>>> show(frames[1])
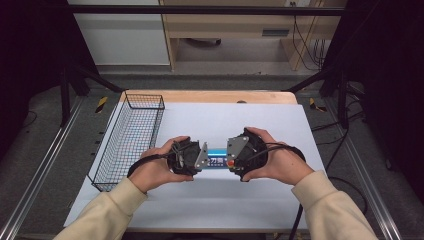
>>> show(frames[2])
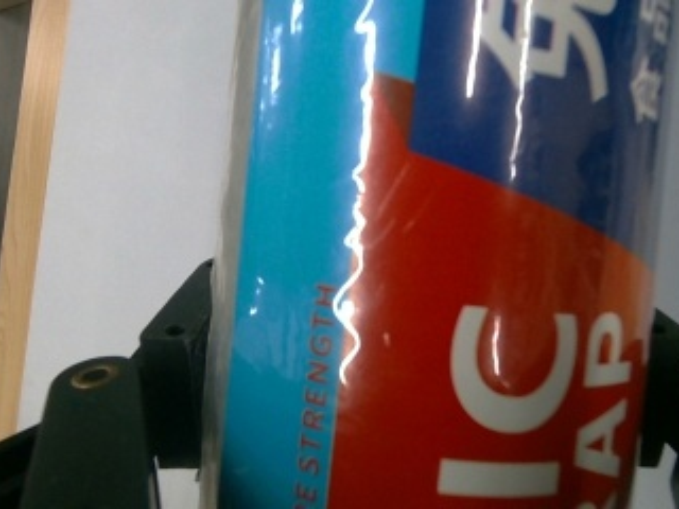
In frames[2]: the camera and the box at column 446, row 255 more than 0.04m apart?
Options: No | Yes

Yes

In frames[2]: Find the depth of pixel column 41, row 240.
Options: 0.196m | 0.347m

0.347m

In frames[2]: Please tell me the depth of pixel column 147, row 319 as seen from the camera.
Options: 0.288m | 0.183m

0.288m

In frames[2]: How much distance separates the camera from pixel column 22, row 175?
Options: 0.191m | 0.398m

0.398m

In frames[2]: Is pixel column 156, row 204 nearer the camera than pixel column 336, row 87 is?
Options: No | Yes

No

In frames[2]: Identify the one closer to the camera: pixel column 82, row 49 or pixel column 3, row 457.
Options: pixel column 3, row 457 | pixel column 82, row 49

pixel column 3, row 457

